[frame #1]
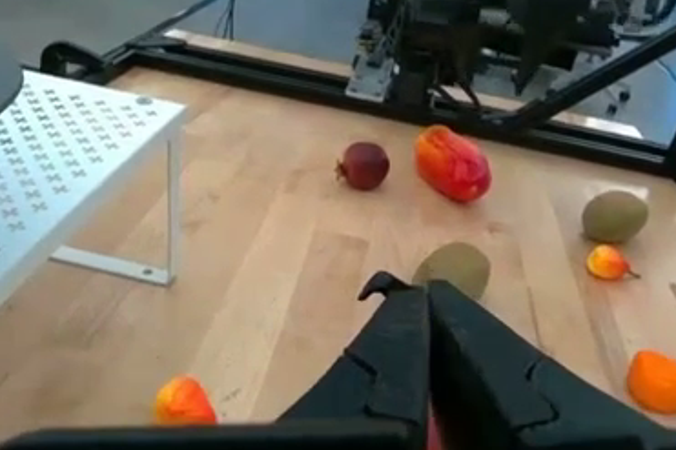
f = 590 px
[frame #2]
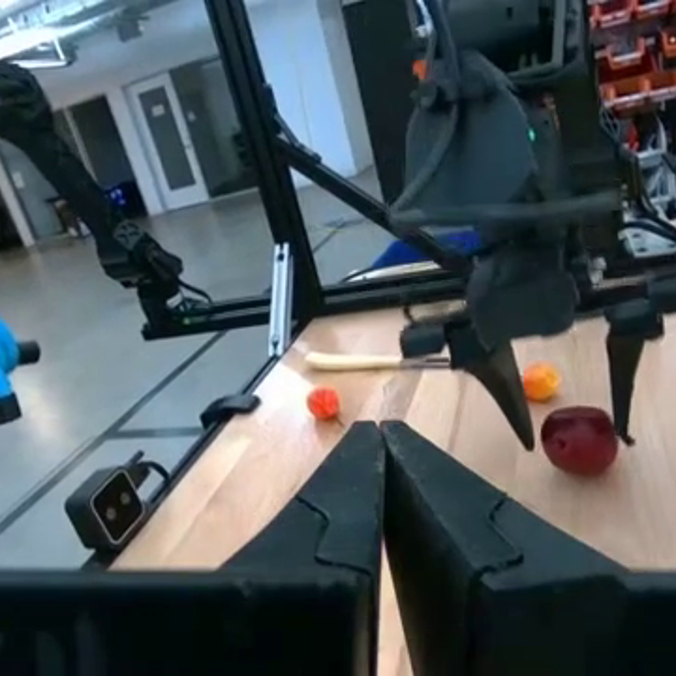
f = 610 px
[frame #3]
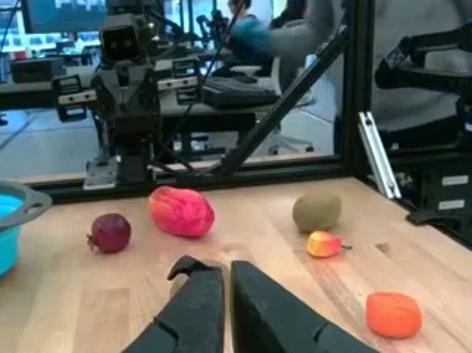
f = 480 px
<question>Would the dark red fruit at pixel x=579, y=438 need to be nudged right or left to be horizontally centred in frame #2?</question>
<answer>left</answer>
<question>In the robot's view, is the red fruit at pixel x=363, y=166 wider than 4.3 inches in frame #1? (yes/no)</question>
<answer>no</answer>
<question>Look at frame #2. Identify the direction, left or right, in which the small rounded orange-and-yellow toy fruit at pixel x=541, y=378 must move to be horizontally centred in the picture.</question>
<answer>left</answer>
